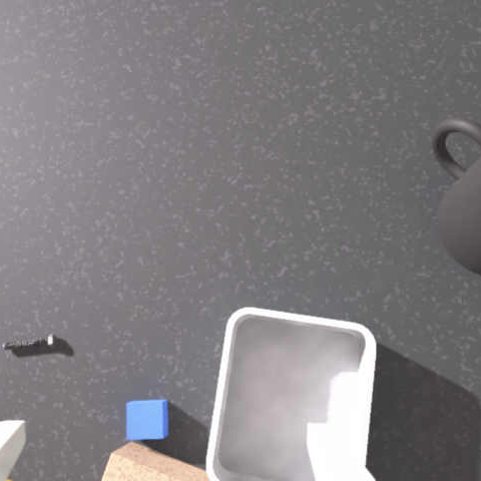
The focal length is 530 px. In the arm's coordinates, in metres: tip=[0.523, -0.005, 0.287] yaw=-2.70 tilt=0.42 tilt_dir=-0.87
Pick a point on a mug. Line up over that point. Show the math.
Mug: pixel (475, 204)
Where the gripper would land: (243, 380)
Error right in the image: about 0.154 m
Error up in the image: about 0.115 m
Image right, in the arm's axes = (cos(yaw), sin(yaw)) = (cos(-2.70), sin(-2.70)) = (-0.904, -0.427)
Image up, in the arm's axes = (-sin(yaw), cos(yaw)) = (0.427, -0.904)
Move = error right * image right + error up * image up = 0.154 * (-0.904, -0.427) + 0.115 * (0.427, -0.904) = (-0.090, -0.170) m
Goal = tip + move = (0.523, -0.005) + (-0.090, -0.170) = (0.433, -0.175) m
Distance to move = sqrt((-0.090)^2 + (-0.170)^2) = 0.192 m
Lined up to begin with (within 0.02 m)? 0.192 >= 0.02, so no
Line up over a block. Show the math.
Block: pixel (147, 419)
Where the gripper would land: (243, 380)
Error right in the image: about -0.071 m
Error up in the image: about -0.028 m
Image right, in the arm's axes = (cos(yaw), sin(yaw)) = (cos(-2.70), sin(-2.70)) = (-0.904, -0.427)
Image up, in the arm's axes = (-sin(yaw), cos(yaw)) = (0.427, -0.904)
Move = error right * image right + error up * image up = -0.071 * (-0.904, -0.427) + (-0.028) * (0.427, -0.904) = (0.052, 0.056) m
Goal = tip + move = (0.523, -0.005) + (0.052, 0.056) = (0.575, 0.051) m
Distance to move = sqrt(0.052^2 + 0.056^2) = 0.076 m
Lined up to begin with (within 0.02 m)? 0.076 >= 0.02, so no
